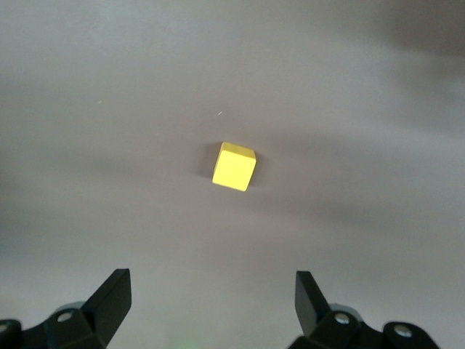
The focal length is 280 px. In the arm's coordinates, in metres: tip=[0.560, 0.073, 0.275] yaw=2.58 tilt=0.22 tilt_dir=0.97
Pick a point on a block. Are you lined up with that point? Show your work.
Block: at (235, 166)
Where the gripper would land: (225, 163)
Offset right in the picture ≈ 0.012 m
Offset up in the picture ≈ -0.004 m
Picture right, in the arm's axes = (cos(yaw), sin(yaw)) = (cos(2.58), sin(2.58)) = (-0.846, 0.533)
Picture up, in the arm's axes = (-sin(yaw), cos(yaw)) = (-0.533, -0.846)
Move = offset right * picture right + offset up * picture up = 0.012 * (-0.846, 0.533) + (-0.004) * (-0.533, -0.846) = (-0.008, 0.010) m
Target = tip + move = (0.560, 0.073) + (-0.008, 0.010) = (0.552, 0.083) m
Length of the move = sqrt((-0.008)^2 + 0.010^2) = 0.013 m
Lined up (within 0.02 m)? 0.013 < 0.02, so yes
